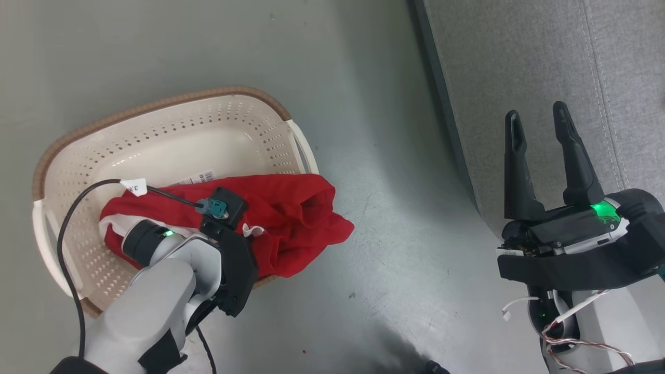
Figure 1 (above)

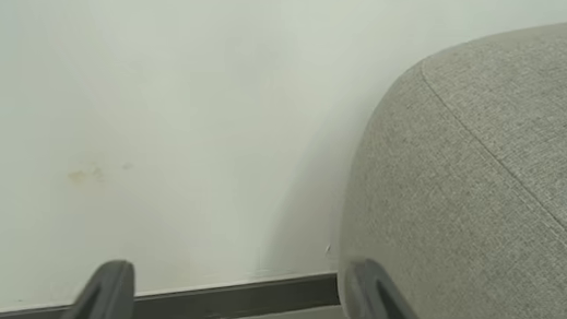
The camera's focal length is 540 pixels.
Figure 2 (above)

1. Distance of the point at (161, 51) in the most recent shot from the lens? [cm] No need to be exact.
47
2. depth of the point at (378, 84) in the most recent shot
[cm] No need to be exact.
51
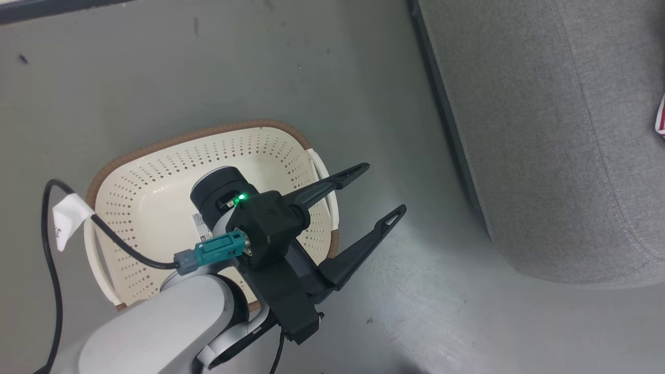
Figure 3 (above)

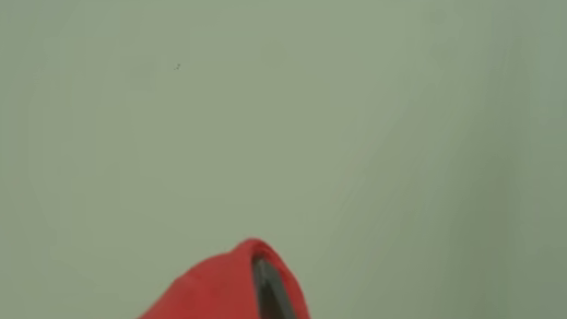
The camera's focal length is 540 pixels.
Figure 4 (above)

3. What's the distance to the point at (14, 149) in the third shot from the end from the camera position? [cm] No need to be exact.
49
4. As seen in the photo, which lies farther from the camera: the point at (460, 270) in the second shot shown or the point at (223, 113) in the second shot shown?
point at (223, 113) in the second shot shown
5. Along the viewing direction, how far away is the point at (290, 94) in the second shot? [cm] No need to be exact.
50
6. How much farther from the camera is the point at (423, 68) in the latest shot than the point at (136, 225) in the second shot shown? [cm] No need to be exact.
17
